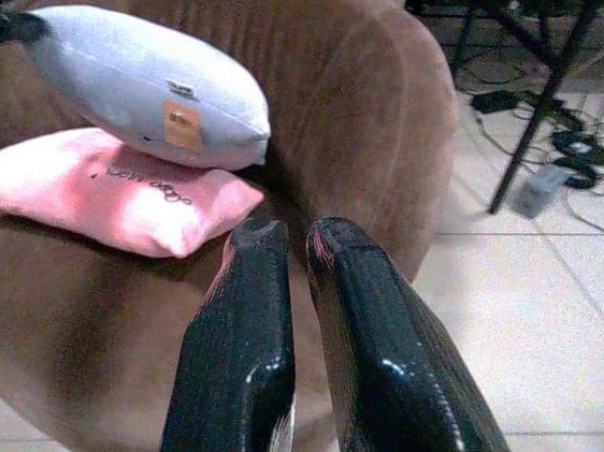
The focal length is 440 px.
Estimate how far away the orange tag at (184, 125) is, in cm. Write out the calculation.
Actual size ≈ 4.4 cm
Endpoints: (164, 127), (200, 125)
Size in the image = √((200 - 164)² + (127 - 125)²) = 36 px
Depth = focal length × actual size / size in the image = 440 × 4.4 / 36 = 53.8 cm
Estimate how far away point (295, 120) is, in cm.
73.3
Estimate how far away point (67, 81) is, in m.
0.50
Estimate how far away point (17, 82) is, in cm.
75.9
